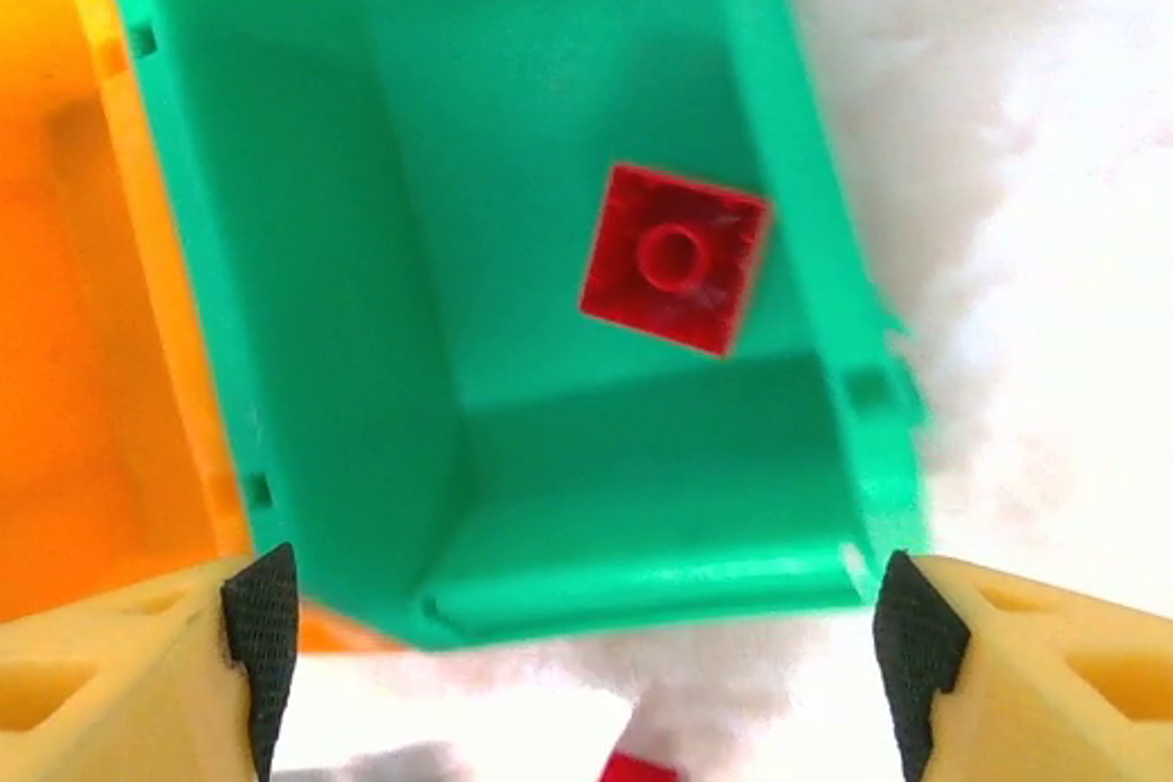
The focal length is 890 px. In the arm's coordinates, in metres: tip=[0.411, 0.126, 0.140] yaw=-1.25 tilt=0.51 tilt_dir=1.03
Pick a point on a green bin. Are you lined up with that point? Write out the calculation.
Green bin: at (801, 122)
Spot straight below the gripper: (757, 376)
Gap right in the picture: about 0.017 m
Gap up in the picture: about 0.053 m
Picture right, in the arm's axes = (cos(yaw), sin(yaw)) = (cos(-1.25), sin(-1.25)) = (0.315, -0.949)
Picture up, in the arm's axes = (-sin(yaw), cos(yaw)) = (0.949, 0.315)
Move = gap right * picture right + gap up * picture up = 0.017 * (0.315, -0.949) + 0.053 * (0.949, 0.315) = (0.056, 0.001) m
Target = tip + move = (0.411, 0.126) + (0.056, 0.001) = (0.467, 0.127) m
Length of the move = sqrt(0.056^2 + 0.001^2) = 0.056 m
Lined up (within 0.02 m)? 0.056 >= 0.02, so no
